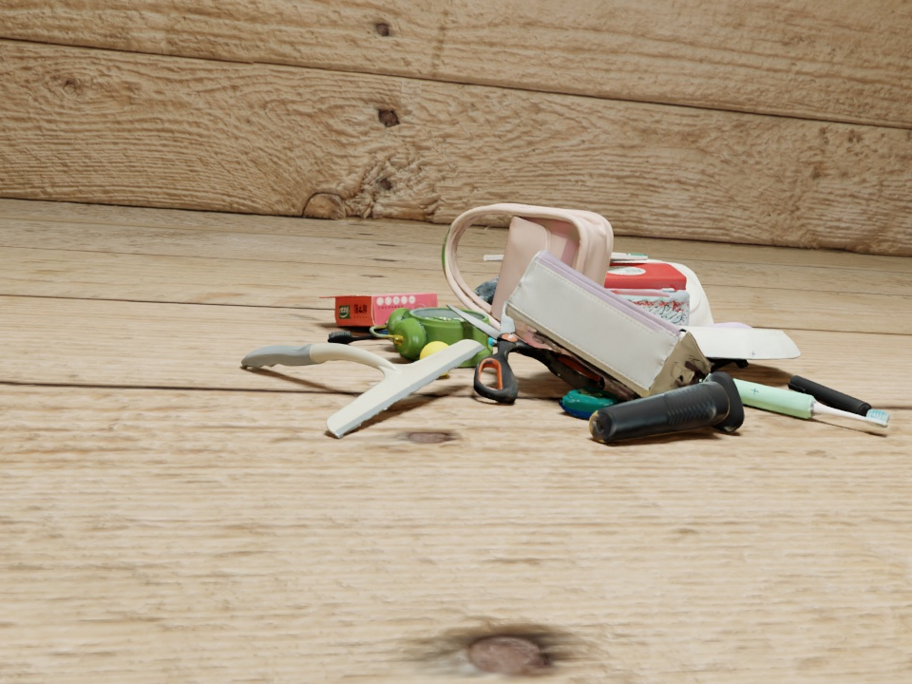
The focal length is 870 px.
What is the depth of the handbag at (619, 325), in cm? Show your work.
Edge pixels: (519, 281), (698, 381)
True size ~ 22.4 cm
Apparent size = sqrt((698 - 519)**2 + (381 - 281)**2) = 205 px
Distance from the camera = focal length * true size / apparent size = 870 * 22.4 / 205 = 95.1 cm
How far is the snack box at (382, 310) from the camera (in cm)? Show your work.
Edge pixels: (320, 297), (435, 293)
True size ~ 16.0 cm
Apparent size = sqrt((435 - 320)**2 + (297 - 293)**2) = 115 px
Distance from the camera = focal length * true size / apparent size = 870 * 16.0 / 115 = 121.0 cm
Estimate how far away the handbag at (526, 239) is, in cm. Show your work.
Edge pixels: (441, 262), (610, 262)
True size ~ 22.7 cm
Apparent size = 610 - 441 = 169 px
Distance from the camera = focal length * true size / apparent size = 870 * 22.7 / 169 = 116.9 cm
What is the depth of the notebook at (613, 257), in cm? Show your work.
Edge pixels: (482, 257), (648, 257)
True size ~ 25.6 cm
Apparent size = 648 - 482 = 166 px
Distance from the camera = focal length * true size / apparent size = 870 * 25.6 / 166 = 134.2 cm
